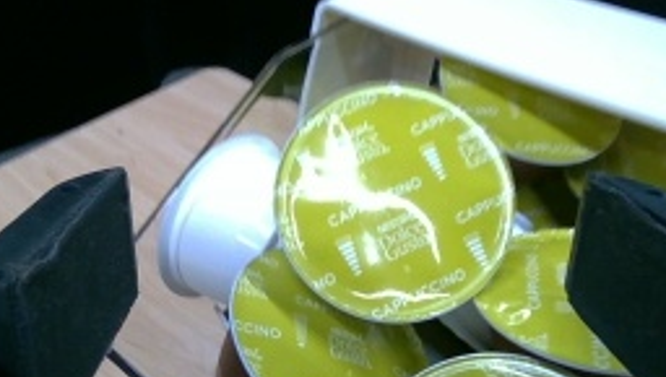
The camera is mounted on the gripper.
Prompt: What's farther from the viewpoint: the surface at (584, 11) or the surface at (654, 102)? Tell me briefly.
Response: The surface at (584, 11), I'd say.

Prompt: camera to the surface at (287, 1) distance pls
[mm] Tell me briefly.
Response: It's roughly 1368 mm from the lens.

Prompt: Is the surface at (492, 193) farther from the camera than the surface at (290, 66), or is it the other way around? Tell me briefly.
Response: I think the surface at (290, 66).

